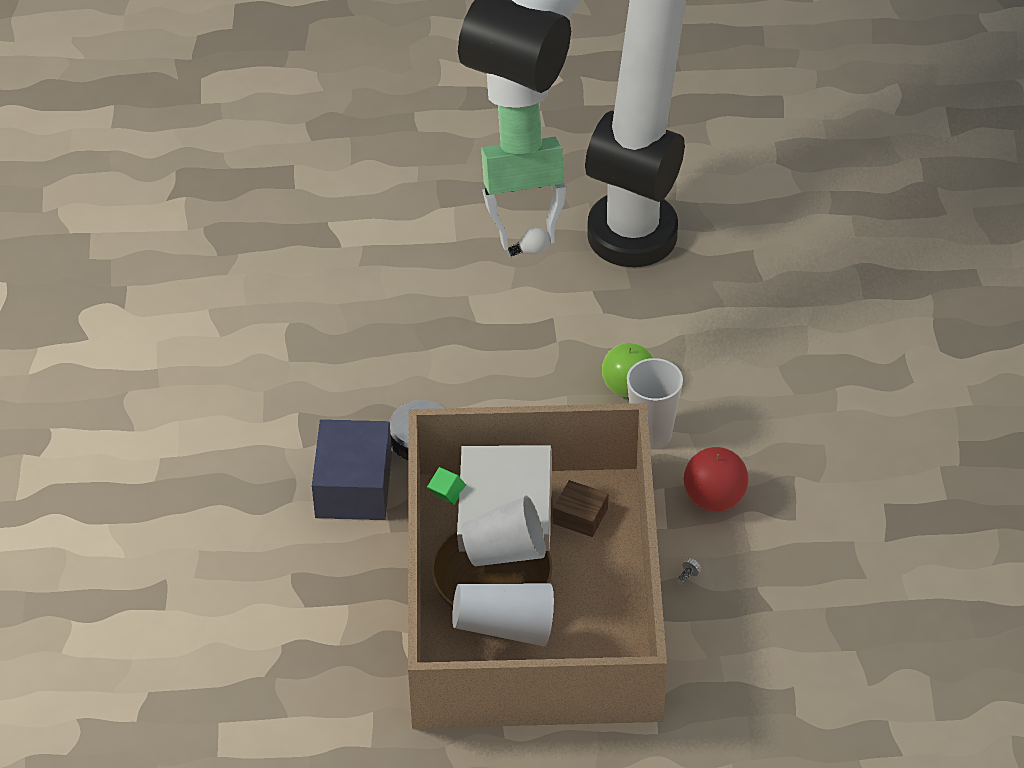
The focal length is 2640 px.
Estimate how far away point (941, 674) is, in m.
3.191
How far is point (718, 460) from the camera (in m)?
3.319
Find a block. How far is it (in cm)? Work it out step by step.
Pixel: (580, 508)
Edges: (557, 500), (603, 516)
Size in the image = sqrt((603 - 557)**2 + (516 - 500)**2) = 49 px
True size ~ 6.2 cm
Distance from the camera = focal length * true size / size in the image = 2640 * 6.2 / 49 = 334.0 cm
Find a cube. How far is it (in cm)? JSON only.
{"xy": [446, 485], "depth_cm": 325.0}
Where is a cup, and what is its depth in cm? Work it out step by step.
Pixel: (505, 534)
Edges: (495, 509), (510, 561)
Size in the image = sqrt((510 - 495)**2 + (561 - 509)**2) = 54 px
True size ~ 6.5 cm
Distance from the camera = focal length * true size / size in the image = 2640 * 6.5 / 54 = 317.8 cm
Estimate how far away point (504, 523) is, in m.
3.162
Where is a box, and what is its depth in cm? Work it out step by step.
Pixel: (352, 469)
Edges: (350, 518), (353, 420)
Size in the image = sqrt((353 - 350)**2 + (518 - 420)**2) = 98 px
True size ~ 12.7 cm
Distance from the camera = focal length * true size / size in the image = 2640 * 12.7 / 98 = 342.1 cm
